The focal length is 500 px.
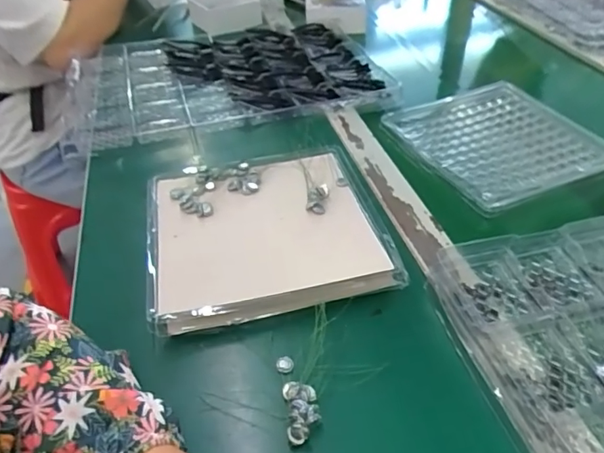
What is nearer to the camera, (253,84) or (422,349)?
(422,349)

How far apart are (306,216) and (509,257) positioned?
18.2 cm

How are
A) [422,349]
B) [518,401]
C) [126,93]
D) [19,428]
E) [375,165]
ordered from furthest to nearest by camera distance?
1. [126,93]
2. [375,165]
3. [422,349]
4. [518,401]
5. [19,428]

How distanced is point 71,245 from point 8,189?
0.40 m

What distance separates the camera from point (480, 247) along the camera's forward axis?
410mm

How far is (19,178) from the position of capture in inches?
42.71

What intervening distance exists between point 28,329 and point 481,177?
45.6 centimetres

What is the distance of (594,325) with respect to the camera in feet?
1.21

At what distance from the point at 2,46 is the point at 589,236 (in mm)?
953

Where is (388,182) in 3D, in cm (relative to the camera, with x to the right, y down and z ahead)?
(9.6, -4.9, 55.0)

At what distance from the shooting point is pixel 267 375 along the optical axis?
366 millimetres

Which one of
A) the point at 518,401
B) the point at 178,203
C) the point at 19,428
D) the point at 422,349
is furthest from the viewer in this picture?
the point at 178,203

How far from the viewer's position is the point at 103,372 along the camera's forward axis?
293mm

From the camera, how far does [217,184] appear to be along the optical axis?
51.3 centimetres

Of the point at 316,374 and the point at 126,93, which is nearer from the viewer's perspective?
the point at 316,374

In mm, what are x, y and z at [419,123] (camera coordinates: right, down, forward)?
(155, -136, 660)

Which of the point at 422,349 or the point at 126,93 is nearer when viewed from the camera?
the point at 422,349

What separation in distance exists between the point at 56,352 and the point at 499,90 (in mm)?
652

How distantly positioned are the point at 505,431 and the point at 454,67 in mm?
1326

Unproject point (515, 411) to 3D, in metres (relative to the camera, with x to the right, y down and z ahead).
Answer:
(0.144, 0.124, 0.335)

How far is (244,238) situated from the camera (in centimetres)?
46.7

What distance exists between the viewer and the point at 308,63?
777mm

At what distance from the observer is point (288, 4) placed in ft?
3.52
